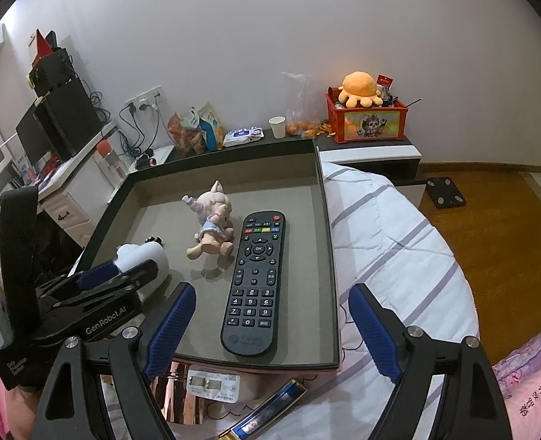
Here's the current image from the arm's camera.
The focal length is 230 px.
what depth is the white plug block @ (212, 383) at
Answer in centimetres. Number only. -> 11.6
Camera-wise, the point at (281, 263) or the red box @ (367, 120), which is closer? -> point at (281, 263)
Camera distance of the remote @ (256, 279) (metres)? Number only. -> 0.192
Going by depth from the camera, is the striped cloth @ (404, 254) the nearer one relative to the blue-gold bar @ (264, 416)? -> No
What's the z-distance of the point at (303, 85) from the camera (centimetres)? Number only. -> 81.2
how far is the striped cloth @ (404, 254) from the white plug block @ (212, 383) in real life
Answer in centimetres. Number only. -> 20.0
